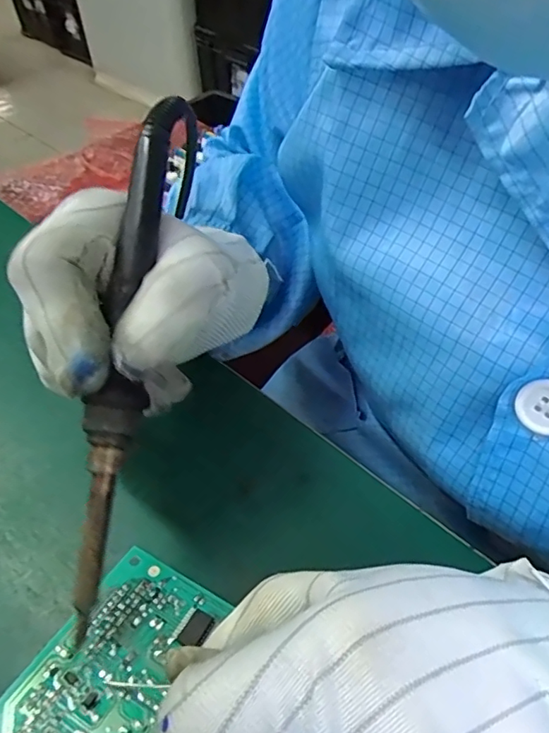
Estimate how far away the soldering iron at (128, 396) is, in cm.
18.8
